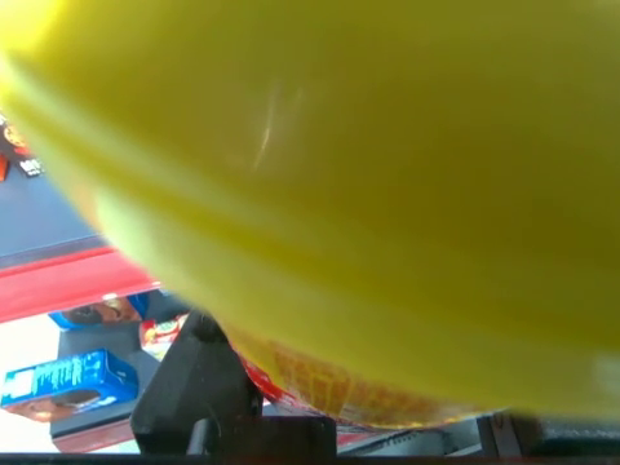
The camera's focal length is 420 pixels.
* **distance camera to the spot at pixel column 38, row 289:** 29.6 cm
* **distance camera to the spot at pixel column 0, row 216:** 30.8 cm
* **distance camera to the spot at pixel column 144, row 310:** 63.3 cm
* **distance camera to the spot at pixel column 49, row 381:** 55.1 cm
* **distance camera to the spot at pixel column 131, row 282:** 30.4 cm
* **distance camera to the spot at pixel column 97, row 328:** 66.1 cm
